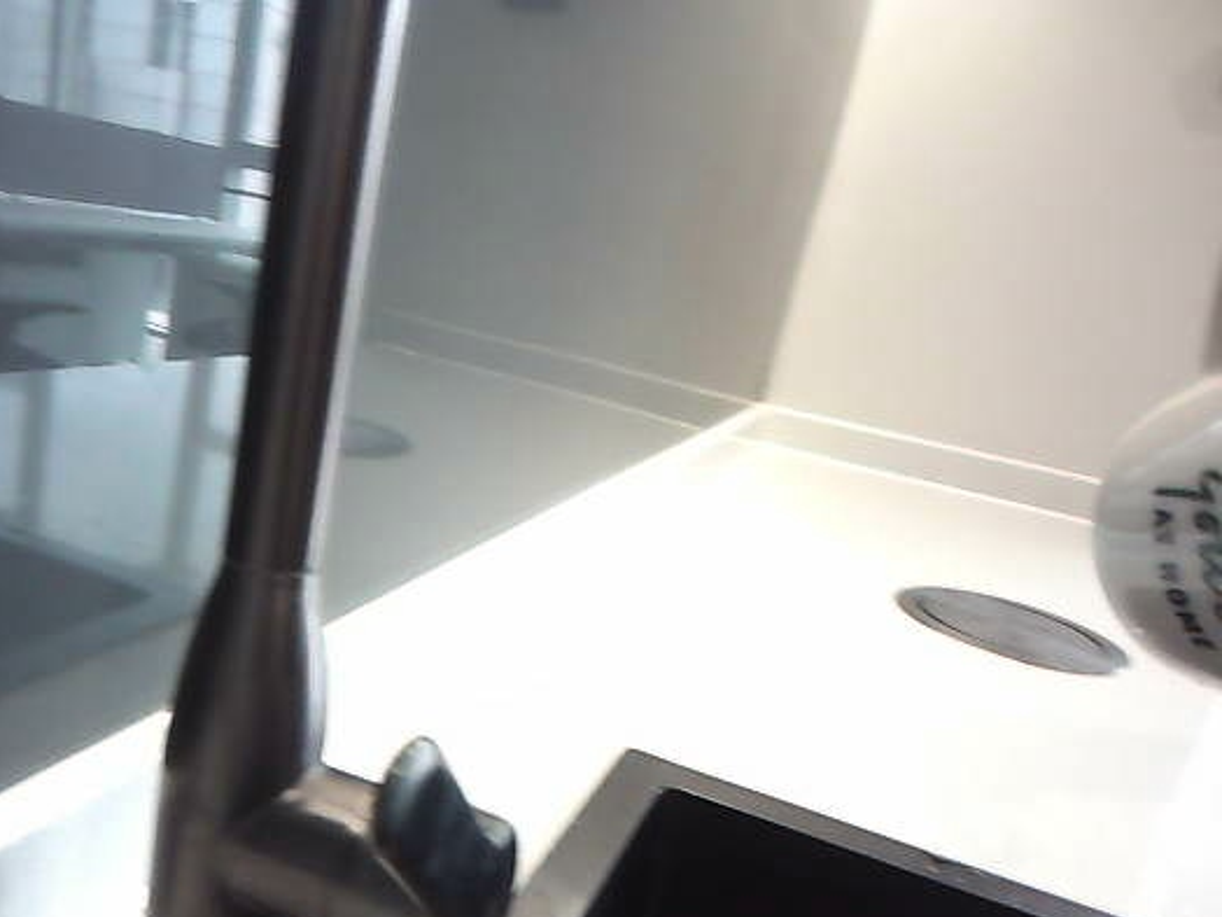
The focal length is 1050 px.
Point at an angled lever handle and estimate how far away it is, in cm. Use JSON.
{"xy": [437, 876], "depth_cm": 20.7}
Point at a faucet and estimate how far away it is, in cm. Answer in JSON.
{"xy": [276, 841], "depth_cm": 25.6}
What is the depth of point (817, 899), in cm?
46.1
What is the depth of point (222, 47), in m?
0.29
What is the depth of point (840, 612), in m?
0.80
